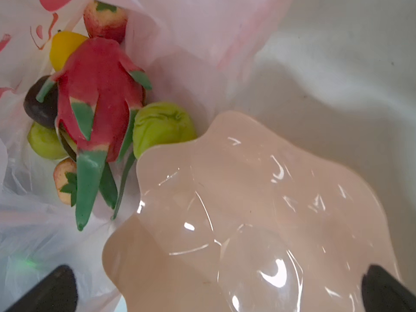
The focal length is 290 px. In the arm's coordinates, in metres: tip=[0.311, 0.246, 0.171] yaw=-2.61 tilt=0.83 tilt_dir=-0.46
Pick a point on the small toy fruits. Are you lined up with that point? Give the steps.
Small toy fruits: pixel (108, 115)
Where the gripper would land, going straight down: (318, 221)
Offset right in the image ≈ -0.194 m
Offset up in the image ≈ 0.093 m
Image right, in the arm's axes = (cos(yaw), sin(yaw)) = (cos(-2.61), sin(-2.61)) = (-0.862, -0.507)
Image up, in the arm's axes = (-sin(yaw), cos(yaw)) = (0.507, -0.862)
Move = offset right × image right + offset up × image up = -0.194 × (-0.862, -0.507) + 0.093 × (0.507, -0.862) = (0.214, 0.018) m
New position = tip + move = (0.311, 0.246) + (0.214, 0.018) = (0.525, 0.264) m
Distance to move = √(0.214² + 0.018²) = 0.215 m
Lined up (within 0.02 m)? 0.215 ≥ 0.02, so no
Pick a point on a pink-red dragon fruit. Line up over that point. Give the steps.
Pink-red dragon fruit: pixel (95, 76)
Where the gripper would land, going straight down: (318, 221)
Offset right in the image ≈ -0.200 m
Offset up in the image ≈ 0.130 m
Image right, in the arm's axes = (cos(yaw), sin(yaw)) = (cos(-2.61), sin(-2.61)) = (-0.862, -0.507)
Image up, in the arm's axes = (-sin(yaw), cos(yaw)) = (0.507, -0.862)
Move = offset right × image right + offset up × image up = -0.200 × (-0.862, -0.507) + 0.130 × (0.507, -0.862) = (0.238, -0.011) m
New position = tip + move = (0.311, 0.246) + (0.238, -0.011) = (0.549, 0.235) m
Distance to move = √(0.238² + (-0.011)²) = 0.238 m
Lined up already (within 0.02 m)? 0.238 ≥ 0.02, so no
